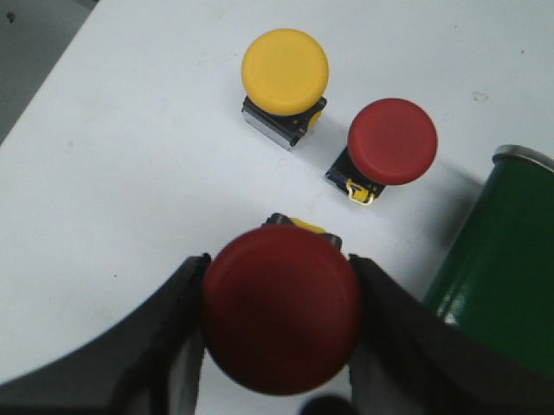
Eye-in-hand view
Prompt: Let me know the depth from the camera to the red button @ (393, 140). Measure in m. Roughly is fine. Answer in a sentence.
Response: The depth of the red button @ (393, 140) is 0.18 metres.

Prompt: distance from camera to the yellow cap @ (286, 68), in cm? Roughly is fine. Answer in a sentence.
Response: From the lens, the yellow cap @ (286, 68) is about 18 centimetres away.

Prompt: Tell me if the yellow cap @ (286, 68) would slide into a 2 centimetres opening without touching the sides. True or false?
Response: False

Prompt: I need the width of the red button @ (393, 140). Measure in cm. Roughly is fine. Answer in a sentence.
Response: The red button @ (393, 140) has a width of 4 centimetres.

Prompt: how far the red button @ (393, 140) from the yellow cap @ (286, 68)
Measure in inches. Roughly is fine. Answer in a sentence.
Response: The distance of the red button @ (393, 140) from the yellow cap @ (286, 68) is about 2 inches.

